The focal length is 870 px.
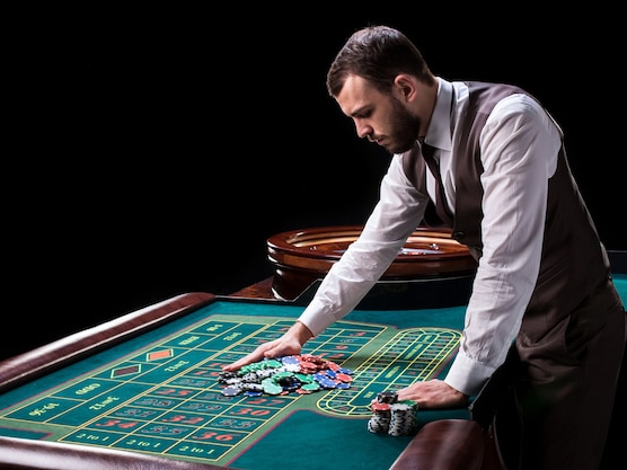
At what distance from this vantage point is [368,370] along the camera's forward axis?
8.13 feet

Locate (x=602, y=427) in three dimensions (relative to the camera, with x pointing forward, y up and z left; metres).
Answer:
(2.63, -0.59, -0.88)

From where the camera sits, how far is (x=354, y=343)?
9.21 feet

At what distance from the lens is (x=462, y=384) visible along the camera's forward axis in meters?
2.12

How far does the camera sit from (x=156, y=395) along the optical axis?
88.9 inches

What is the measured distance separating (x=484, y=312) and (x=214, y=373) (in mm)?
782

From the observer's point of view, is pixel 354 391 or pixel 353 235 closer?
pixel 354 391

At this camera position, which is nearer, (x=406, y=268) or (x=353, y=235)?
(x=406, y=268)

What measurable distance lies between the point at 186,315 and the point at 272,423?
123 cm

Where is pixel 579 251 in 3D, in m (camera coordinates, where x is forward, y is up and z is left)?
(2.43, -0.05, -0.75)

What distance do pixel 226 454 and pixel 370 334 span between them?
119 centimetres

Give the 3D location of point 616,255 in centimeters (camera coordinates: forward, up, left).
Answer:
(427, -10, -150)

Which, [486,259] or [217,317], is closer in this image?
[486,259]

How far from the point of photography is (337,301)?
9.15 feet

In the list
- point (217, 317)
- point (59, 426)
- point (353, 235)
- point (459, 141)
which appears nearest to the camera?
point (59, 426)

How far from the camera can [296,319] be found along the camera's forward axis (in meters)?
3.11

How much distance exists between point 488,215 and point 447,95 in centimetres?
44

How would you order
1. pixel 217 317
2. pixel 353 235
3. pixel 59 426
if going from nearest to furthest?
pixel 59 426 → pixel 217 317 → pixel 353 235

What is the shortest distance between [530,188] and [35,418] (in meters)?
1.35

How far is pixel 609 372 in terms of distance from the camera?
2.58m

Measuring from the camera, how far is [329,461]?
5.86 ft

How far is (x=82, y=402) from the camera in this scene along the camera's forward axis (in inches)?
87.2

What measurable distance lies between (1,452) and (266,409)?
0.62 meters
